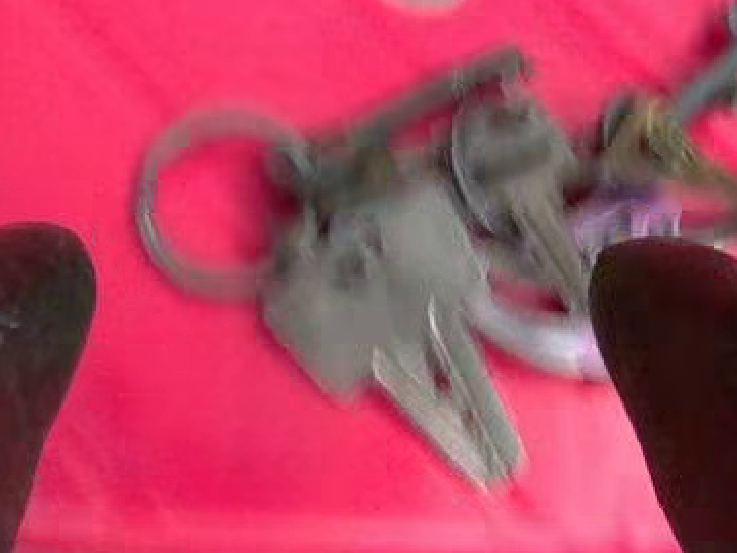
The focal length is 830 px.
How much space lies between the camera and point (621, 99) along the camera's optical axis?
17.1cm

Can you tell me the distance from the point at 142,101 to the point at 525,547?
10.8 centimetres

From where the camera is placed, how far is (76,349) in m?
0.094

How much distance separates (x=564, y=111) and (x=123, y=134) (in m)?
0.090

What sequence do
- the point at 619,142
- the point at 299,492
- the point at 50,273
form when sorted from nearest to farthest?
the point at 50,273, the point at 299,492, the point at 619,142

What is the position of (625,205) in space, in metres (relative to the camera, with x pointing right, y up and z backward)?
(0.050, 0.014, -0.163)

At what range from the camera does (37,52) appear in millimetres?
154

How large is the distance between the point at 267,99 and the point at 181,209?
2.9 centimetres

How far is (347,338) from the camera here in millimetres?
145

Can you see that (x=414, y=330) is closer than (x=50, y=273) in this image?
No

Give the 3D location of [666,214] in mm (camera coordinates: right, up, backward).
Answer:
(59, 12, -166)

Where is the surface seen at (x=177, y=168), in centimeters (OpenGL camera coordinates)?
(-3.7, 2.0, -15.5)

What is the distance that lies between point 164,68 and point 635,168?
94 mm

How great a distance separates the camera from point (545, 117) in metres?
0.162

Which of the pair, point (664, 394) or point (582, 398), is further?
point (582, 398)

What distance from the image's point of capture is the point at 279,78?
6.40 inches

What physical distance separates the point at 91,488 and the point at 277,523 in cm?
3.1

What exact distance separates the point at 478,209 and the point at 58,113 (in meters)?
0.082

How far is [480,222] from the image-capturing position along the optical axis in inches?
6.13

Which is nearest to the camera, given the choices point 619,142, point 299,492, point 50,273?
point 50,273

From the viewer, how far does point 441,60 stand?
0.563ft

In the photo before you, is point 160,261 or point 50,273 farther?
point 160,261

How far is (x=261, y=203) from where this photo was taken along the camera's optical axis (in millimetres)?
156
